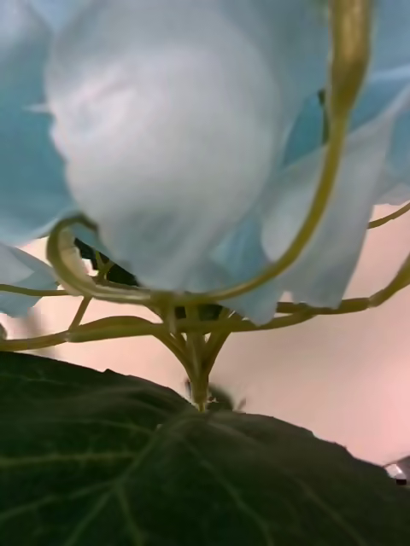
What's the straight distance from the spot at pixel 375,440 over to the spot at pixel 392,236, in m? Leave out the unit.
0.220
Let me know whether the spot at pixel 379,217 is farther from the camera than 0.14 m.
Yes
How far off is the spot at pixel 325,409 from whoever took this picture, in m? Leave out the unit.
0.356
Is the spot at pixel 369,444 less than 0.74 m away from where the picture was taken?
Yes
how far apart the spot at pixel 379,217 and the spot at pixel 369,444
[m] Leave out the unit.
0.245
